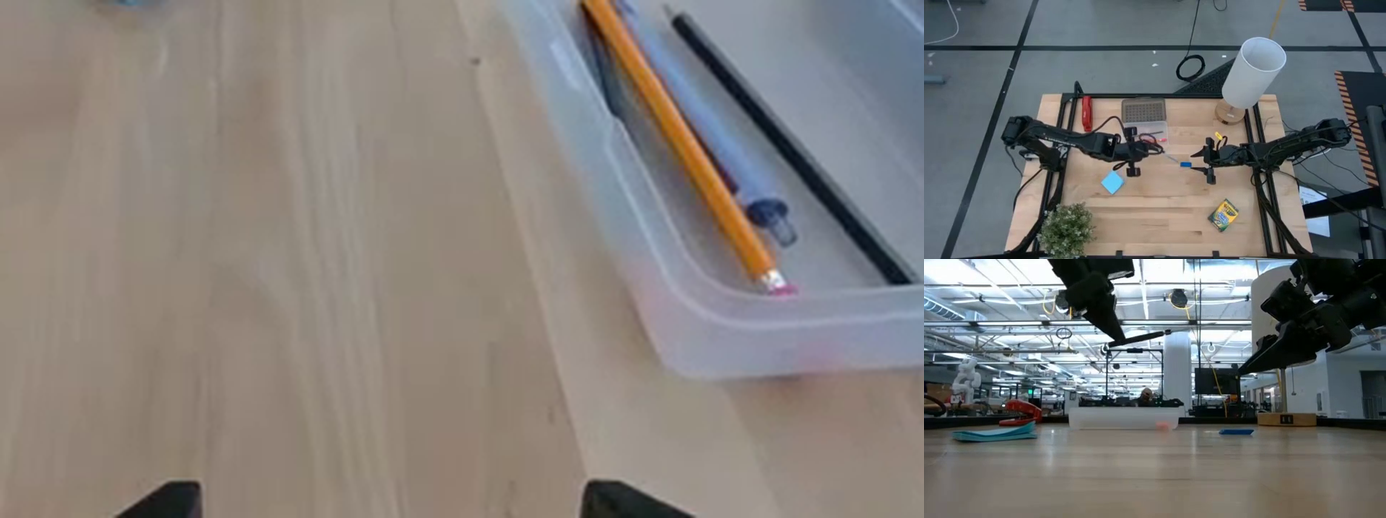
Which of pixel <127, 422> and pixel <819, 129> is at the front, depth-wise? Pixel <127, 422>.
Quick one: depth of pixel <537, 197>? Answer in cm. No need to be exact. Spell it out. Thirty-one centimetres.
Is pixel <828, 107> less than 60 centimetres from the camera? Yep.
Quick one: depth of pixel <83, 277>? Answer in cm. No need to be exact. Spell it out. Twenty-five centimetres.
